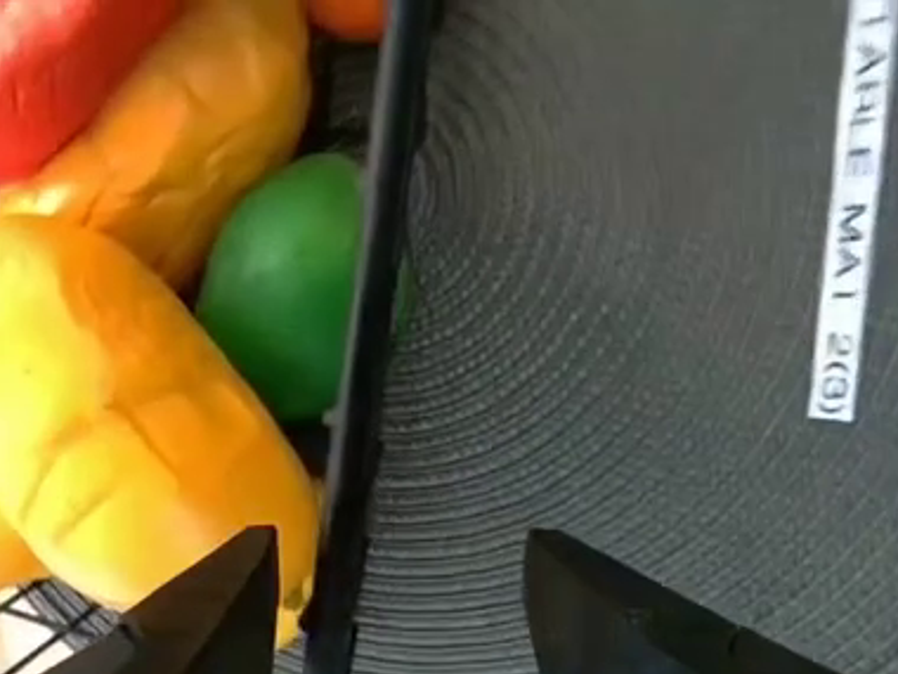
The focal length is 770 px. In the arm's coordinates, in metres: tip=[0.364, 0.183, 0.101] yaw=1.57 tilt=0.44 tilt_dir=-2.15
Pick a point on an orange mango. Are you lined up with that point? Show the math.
Orange mango: at (185, 124)
Going straight down, the gripper lands at: (529, 461)
Error right in the picture ≈ -0.066 m
Error up in the picture ≈ 0.080 m
Picture right, in the arm's axes = (cos(yaw), sin(yaw)) = (cos(1.57), sin(1.57)) = (0.001, 1.000)
Picture up, in the arm's axes = (-sin(yaw), cos(yaw)) = (-1.000, 0.001)
Move = error right × picture right + error up × picture up = -0.066 × (0.001, 1.000) + 0.080 × (-1.000, 0.001) = (-0.080, -0.066) m
New position = tip + move = (0.364, 0.183) + (-0.080, -0.066) = (0.284, 0.117) m
Distance to move = √((-0.080)² + (-0.066)²) = 0.104 m
Lined up (within 0.02 m)? 0.104 ≥ 0.02, so no
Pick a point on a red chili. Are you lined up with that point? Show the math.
Red chili: at (10, 67)
Going straight down, the gripper lands at: (529, 461)
Error right in the picture ≈ -0.093 m
Error up in the picture ≈ 0.089 m
Picture right, in the arm's axes = (cos(yaw), sin(yaw)) = (cos(1.57), sin(1.57)) = (0.001, 1.000)
Picture up, in the arm's axes = (-sin(yaw), cos(yaw)) = (-1.000, 0.001)
Move = error right × picture right + error up × picture up = -0.093 × (0.001, 1.000) + 0.089 × (-1.000, 0.001) = (-0.089, -0.093) m
New position = tip + move = (0.364, 0.183) + (-0.089, -0.093) = (0.275, 0.090) m
Distance to move = √((-0.089)² + (-0.093)²) = 0.129 m
Lined up (within 0.02 m)? 0.129 ≥ 0.02, so no
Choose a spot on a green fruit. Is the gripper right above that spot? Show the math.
Green fruit: at (289, 289)
Going straight down, the gripper lands at: (529, 461)
Error right in the picture ≈ -0.046 m
Error up in the picture ≈ 0.044 m
Picture right, in the arm's axes = (cos(yaw), sin(yaw)) = (cos(1.57), sin(1.57)) = (0.001, 1.000)
Picture up, in the arm's axes = (-sin(yaw), cos(yaw)) = (-1.000, 0.001)
Move = error right × picture right + error up × picture up = -0.046 × (0.001, 1.000) + 0.044 × (-1.000, 0.001) = (-0.044, -0.046) m
New position = tip + move = (0.364, 0.183) + (-0.044, -0.046) = (0.320, 0.137) m
Distance to move = √((-0.044)² + (-0.046)²) = 0.064 m
Lined up (within 0.02 m)? 0.064 ≥ 0.02, so no
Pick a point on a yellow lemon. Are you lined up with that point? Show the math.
Yellow lemon: at (69, 438)
Going straight down, the gripper lands at: (529, 461)
Error right in the picture ≈ -0.075 m
Error up in the picture ≈ 0.014 m
Picture right, in the arm's axes = (cos(yaw), sin(yaw)) = (cos(1.57), sin(1.57)) = (0.001, 1.000)
Picture up, in the arm's axes = (-sin(yaw), cos(yaw)) = (-1.000, 0.001)
Move = error right × picture right + error up × picture up = -0.075 × (0.001, 1.000) + 0.014 × (-1.000, 0.001) = (-0.014, -0.075) m
New position = tip + move = (0.364, 0.183) + (-0.014, -0.075) = (0.350, 0.108) m
Distance to move = √((-0.014)² + (-0.075)²) = 0.076 m
Lined up (within 0.02 m)? 0.076 ≥ 0.02, so no
